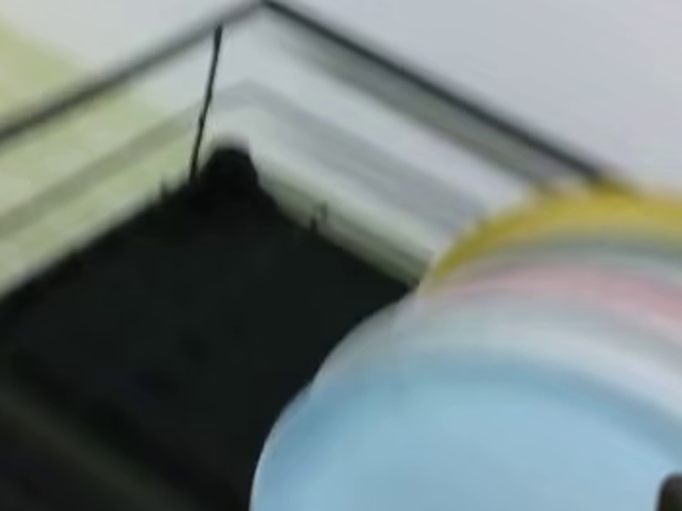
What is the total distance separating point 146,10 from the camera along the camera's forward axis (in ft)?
2.106

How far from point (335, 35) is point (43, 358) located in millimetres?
211

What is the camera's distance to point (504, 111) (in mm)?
568

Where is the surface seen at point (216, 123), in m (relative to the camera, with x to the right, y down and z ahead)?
(-0.068, -0.073, 0.644)

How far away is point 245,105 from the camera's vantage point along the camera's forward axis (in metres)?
0.637

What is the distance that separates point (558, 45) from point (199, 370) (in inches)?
8.52

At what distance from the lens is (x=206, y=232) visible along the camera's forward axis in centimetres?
58.3

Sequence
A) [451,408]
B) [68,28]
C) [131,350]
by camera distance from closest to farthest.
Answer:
[451,408]
[131,350]
[68,28]

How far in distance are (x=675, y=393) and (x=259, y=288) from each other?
10.32 inches

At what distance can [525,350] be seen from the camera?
1.136 ft

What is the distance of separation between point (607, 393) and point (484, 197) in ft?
0.859

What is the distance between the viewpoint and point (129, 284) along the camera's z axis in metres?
0.543

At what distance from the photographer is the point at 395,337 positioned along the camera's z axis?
372 mm

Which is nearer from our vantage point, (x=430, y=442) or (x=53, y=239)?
(x=430, y=442)

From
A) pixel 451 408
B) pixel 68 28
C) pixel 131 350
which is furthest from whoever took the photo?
pixel 68 28

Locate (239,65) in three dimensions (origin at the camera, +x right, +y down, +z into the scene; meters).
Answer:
(-0.054, -0.102, 0.628)

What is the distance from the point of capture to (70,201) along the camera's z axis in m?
0.584

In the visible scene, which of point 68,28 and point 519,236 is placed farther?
point 68,28

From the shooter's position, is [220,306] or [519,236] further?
[220,306]

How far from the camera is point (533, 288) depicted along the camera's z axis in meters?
0.367

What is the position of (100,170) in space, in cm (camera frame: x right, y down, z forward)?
(-12.5, -4.5, 60.8)

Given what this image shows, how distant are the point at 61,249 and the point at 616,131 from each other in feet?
0.866

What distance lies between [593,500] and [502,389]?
4.1 cm
